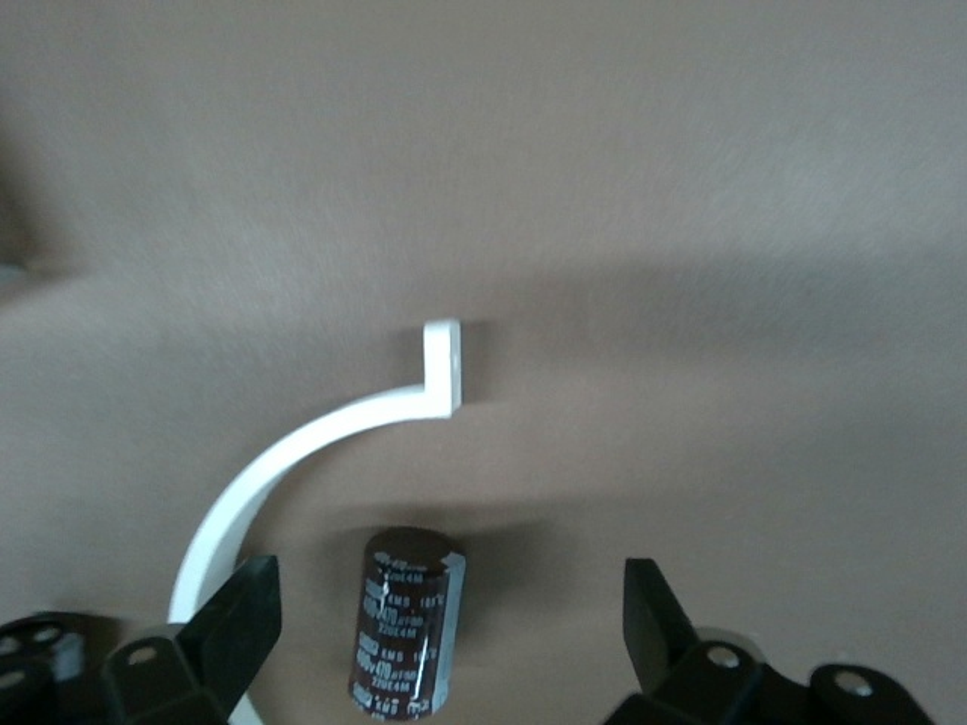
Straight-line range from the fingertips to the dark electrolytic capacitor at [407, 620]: 0.6 inches.
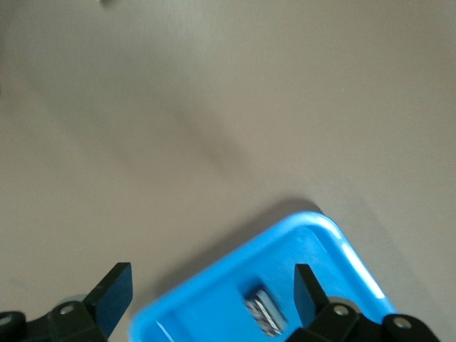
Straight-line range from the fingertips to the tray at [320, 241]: 7.1 inches.
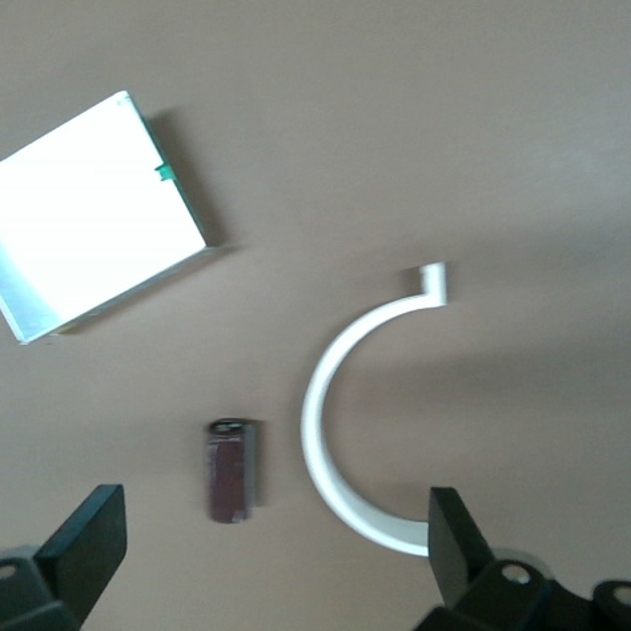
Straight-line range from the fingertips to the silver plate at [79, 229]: 8.5 inches.
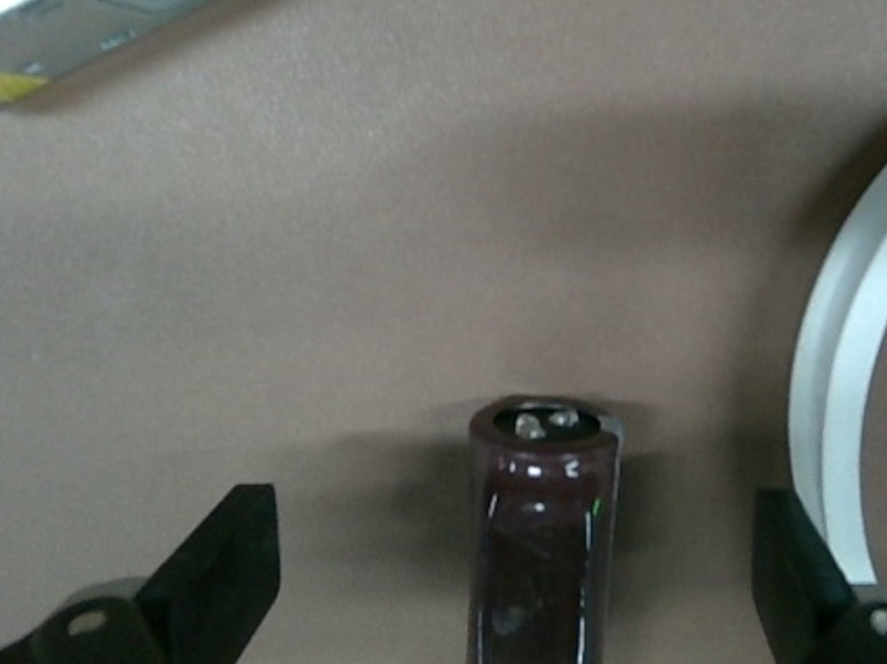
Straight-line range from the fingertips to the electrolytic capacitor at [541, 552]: 0.6 inches.
